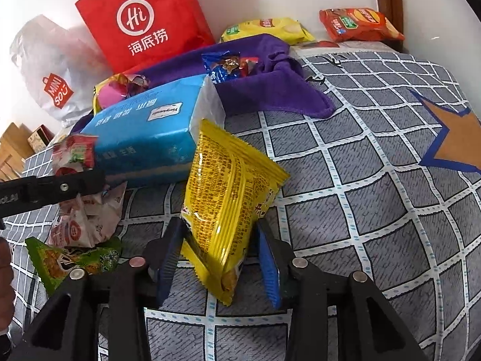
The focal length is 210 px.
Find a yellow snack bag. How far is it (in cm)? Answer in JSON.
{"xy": [229, 190], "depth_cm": 9.8}
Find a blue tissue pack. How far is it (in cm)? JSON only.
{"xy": [148, 136], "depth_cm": 13.4}
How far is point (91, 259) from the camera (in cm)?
11.6
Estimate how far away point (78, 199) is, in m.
0.13
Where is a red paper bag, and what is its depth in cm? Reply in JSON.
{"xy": [145, 15], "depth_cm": 30.1}
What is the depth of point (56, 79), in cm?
35.1
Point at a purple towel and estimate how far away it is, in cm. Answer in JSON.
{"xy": [269, 89], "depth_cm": 18.4}
